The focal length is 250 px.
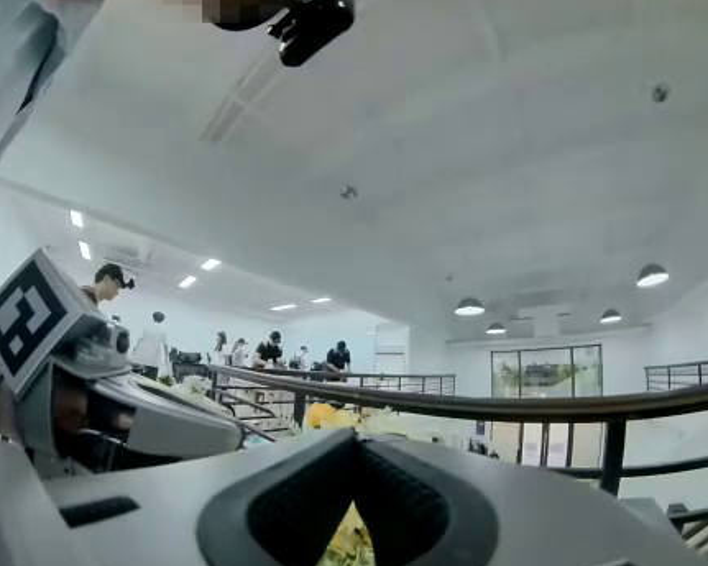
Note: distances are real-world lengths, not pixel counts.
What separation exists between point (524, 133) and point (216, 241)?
371.3cm

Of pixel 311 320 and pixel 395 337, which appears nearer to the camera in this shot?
pixel 395 337

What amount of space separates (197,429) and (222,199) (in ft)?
10.20

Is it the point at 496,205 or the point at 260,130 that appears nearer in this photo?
the point at 260,130

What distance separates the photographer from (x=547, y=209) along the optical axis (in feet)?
10.49

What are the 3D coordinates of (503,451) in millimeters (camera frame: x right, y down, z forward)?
(4234, 4678, 5383)

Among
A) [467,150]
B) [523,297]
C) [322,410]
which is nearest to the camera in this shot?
[322,410]

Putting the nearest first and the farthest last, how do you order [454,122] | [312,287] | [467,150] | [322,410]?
1. [322,410]
2. [454,122]
3. [467,150]
4. [312,287]

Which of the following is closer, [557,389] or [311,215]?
[311,215]

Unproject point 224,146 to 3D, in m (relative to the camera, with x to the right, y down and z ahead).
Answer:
(-1.528, -1.644, 2.591)

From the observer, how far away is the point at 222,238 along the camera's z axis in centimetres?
270.9

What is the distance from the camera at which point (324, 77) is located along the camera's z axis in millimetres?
1982

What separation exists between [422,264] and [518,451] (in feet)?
19.45

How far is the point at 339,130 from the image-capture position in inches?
100.73

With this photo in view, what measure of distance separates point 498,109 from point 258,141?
8.705ft

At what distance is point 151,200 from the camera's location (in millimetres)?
2126

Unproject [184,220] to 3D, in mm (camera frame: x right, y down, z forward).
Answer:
(-1837, -710, 2387)

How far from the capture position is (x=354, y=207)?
3.76 m

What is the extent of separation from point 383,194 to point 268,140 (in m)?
1.68

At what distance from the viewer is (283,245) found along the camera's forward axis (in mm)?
3254

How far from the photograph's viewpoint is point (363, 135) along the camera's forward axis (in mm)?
2609

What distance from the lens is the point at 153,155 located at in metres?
2.07

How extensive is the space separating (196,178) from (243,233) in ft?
2.79
